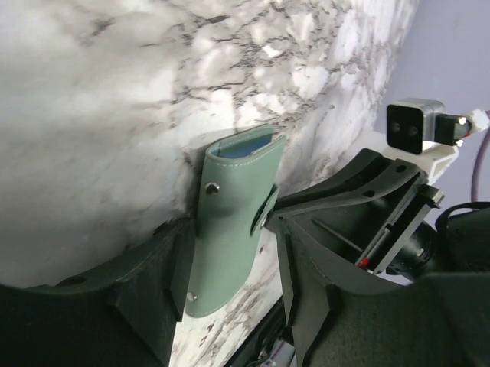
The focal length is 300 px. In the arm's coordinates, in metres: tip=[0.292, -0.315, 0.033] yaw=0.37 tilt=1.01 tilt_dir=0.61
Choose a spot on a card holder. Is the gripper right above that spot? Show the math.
Card holder: pixel (239, 193)
Where the gripper would land: (222, 219)
Gap right in the image ≈ 0.010 m
Gap up in the image ≈ 0.012 m
Image right, in the arm's axes = (cos(yaw), sin(yaw)) = (cos(0.37), sin(0.37)) = (0.932, 0.362)
Image up, in the arm's axes = (-sin(yaw), cos(yaw)) = (-0.362, 0.932)
Move = gap right × image right + gap up × image up = 0.010 × (0.932, 0.362) + 0.012 × (-0.362, 0.932) = (0.005, 0.015) m
Target = tip + move = (0.292, -0.315) + (0.005, 0.015) = (0.297, -0.300) m
Length of the move = √(0.005² + 0.015²) = 0.016 m
Lined up (within 0.02 m)? 0.016 < 0.02, so yes
